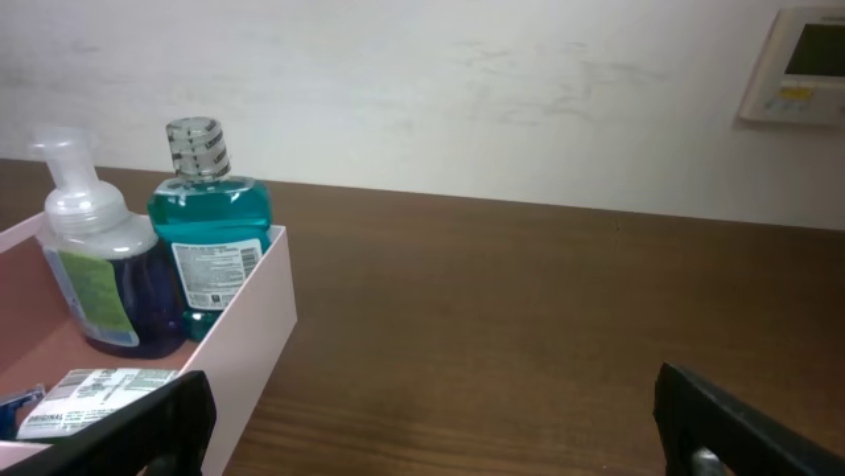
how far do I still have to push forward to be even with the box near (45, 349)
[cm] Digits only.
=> 18.9
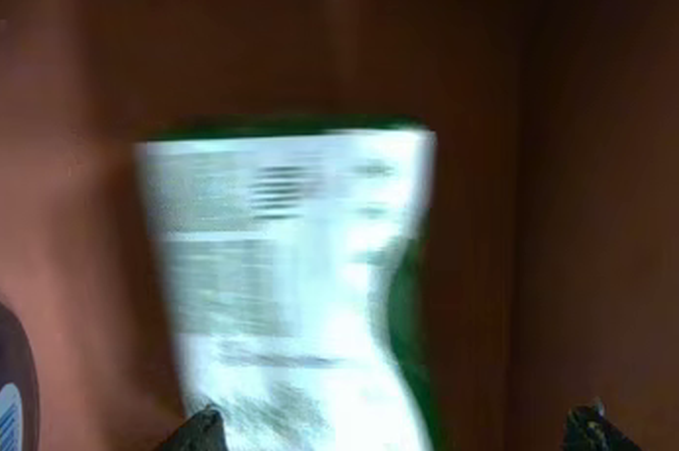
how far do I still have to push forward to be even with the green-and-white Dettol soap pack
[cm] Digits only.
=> 4.4
